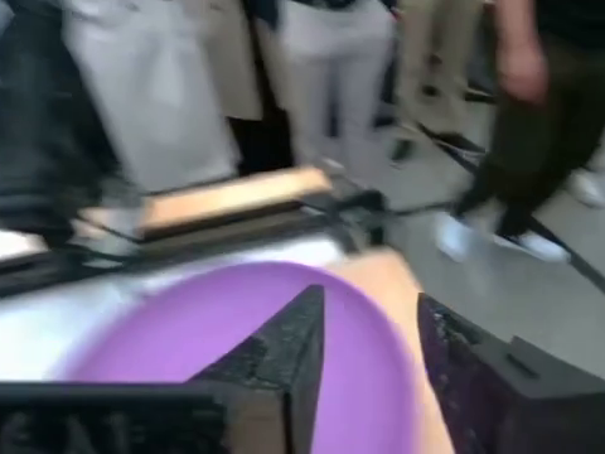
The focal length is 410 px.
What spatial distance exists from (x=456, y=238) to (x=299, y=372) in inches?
63.04

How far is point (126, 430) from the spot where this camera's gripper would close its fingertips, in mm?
78

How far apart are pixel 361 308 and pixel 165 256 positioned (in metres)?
0.44

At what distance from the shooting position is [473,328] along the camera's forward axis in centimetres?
7.6

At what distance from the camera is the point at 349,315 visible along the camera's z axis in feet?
0.71

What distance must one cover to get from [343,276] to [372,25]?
140.0cm

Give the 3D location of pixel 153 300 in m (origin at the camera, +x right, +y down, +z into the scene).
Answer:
(-0.087, 0.043, 0.244)

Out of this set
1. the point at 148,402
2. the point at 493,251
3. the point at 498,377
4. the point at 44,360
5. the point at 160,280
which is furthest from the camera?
the point at 493,251

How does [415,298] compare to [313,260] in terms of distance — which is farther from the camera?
[313,260]

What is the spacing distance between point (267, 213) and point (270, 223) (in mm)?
36

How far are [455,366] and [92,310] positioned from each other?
553mm

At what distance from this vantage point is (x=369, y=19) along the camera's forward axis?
1453mm

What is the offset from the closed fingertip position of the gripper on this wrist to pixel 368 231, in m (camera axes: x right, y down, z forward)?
(0.082, -0.012, 0.492)

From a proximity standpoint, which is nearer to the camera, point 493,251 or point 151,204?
point 151,204

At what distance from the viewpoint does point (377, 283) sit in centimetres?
30.6

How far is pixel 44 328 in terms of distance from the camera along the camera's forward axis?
521mm

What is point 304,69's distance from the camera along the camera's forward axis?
1564mm

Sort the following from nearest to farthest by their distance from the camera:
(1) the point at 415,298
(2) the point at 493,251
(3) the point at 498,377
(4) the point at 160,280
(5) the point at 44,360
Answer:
(3) the point at 498,377
(1) the point at 415,298
(5) the point at 44,360
(4) the point at 160,280
(2) the point at 493,251

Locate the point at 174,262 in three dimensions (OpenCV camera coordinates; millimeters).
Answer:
(-182, 51, 595)

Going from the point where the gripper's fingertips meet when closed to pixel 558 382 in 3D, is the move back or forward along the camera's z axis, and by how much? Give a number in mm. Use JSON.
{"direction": "back", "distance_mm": 52}

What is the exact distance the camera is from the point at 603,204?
1.72 meters

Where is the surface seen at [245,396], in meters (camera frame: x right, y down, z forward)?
(-0.006, 0.018, 0.043)

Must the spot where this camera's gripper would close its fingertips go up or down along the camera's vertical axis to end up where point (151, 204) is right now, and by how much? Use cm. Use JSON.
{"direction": "up", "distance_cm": 5.7}

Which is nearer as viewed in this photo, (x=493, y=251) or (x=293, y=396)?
(x=293, y=396)

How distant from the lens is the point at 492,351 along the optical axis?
0.07 meters

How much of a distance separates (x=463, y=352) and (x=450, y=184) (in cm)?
198.6

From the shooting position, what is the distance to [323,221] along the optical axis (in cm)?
62.2
